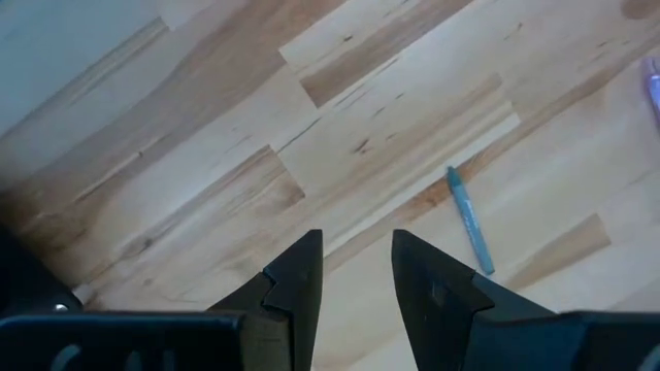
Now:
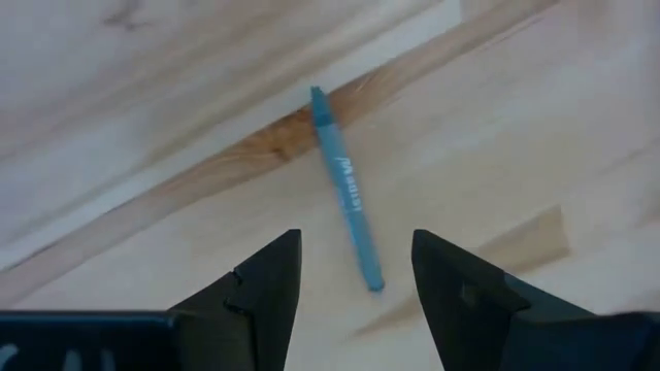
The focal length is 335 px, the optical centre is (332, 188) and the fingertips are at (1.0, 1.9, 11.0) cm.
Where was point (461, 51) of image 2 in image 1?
[523, 136]
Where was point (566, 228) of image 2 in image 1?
[604, 227]
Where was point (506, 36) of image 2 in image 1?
[547, 125]
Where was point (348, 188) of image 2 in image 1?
[471, 216]
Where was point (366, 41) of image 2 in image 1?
[473, 140]
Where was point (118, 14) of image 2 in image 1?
[358, 147]
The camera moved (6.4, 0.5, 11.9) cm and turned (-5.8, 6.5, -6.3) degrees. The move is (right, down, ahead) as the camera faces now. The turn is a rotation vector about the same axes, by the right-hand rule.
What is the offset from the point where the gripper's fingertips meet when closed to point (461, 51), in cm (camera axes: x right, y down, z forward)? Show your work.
Same point in image 1: (523, 136)
Lens distortion: small
With the camera's turn undone = (523, 136) rotated by (5.8, -6.5, 6.3) degrees = (484, 123)
Parallax in y = 123 - 51 = 72 px
Pixels from centre = 123 - 188 = -65 px
Depth = (focal length · move down - pixels from centre · move ahead) / parallax = (335 · 0.5 - (-65) · 11.9) / 72 = (167.5 - (-773.5)) / 72 = 941 / 72 = 13.1 cm
Right of the camera = (x - centre x) · depth / focal length = (461 - 332) · 13.1 / 335 = 5.0 cm
Down from the camera = (y - centre y) · depth / focal length = (51 - 188) · 13.1 / 335 = -5.4 cm
Offset = (right, down, depth) - fingertips = (5.0, -5.4, 13.1) - (1.0, 1.9, 11.0) = (4.0, -7.3, 2.1) cm
Would closing now pinch that exact spot? no
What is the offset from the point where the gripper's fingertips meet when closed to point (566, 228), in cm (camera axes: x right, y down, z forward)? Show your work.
Same point in image 1: (604, 227)
Lens distortion: small, but the shift is too small to rely on once the turn is undone
Estimated depth ≈ 16.3 cm
Right of the camera = (x - centre x) · depth / focal length = (566 - 332) · 16.3 / 335 = 11.4 cm
Down from the camera = (y - centre y) · depth / focal length = (228 - 188) · 16.3 / 335 = 1.9 cm
Offset = (right, down, depth) - fingertips = (11.4, 1.9, 16.3) - (1.0, 1.9, 11.0) = (10.4, 0.0, 5.3) cm
Would closing now pinch that exact spot? no
